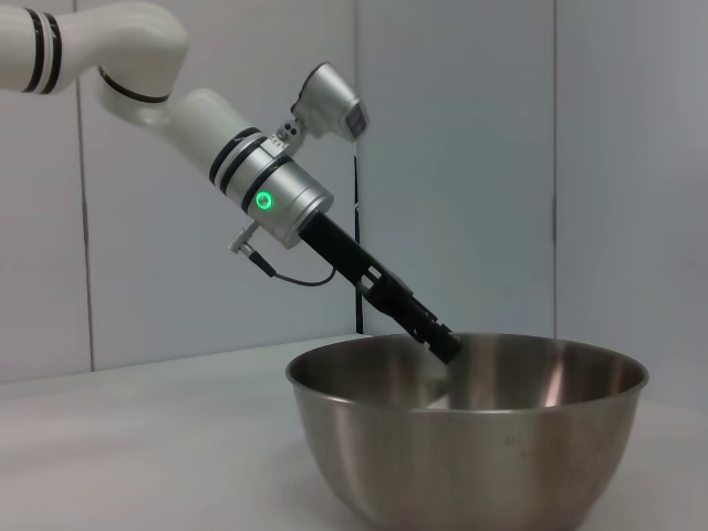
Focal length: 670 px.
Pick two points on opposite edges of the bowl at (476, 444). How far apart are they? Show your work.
True size ≈ 17.7 cm
Edges: (305, 431), (630, 431)
Size in pixels = 630 - 305 = 325 px
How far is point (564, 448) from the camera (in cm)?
33.0
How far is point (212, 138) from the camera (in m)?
0.495
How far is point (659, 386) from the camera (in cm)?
64.3
